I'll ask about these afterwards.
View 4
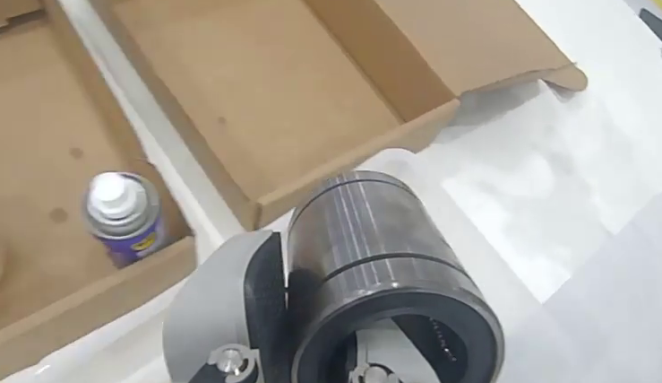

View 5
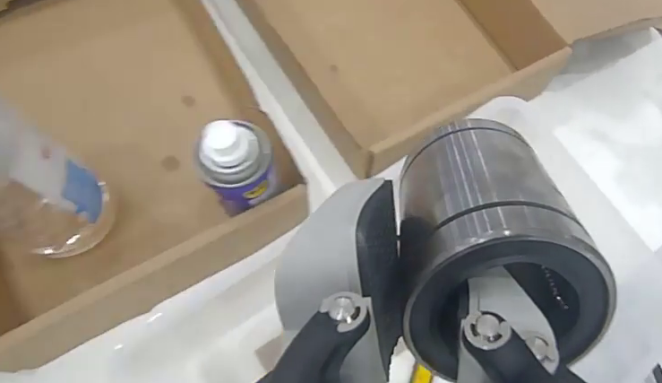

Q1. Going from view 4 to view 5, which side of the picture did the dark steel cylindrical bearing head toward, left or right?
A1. Right

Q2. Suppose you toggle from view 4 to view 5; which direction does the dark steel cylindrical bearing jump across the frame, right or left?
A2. Right

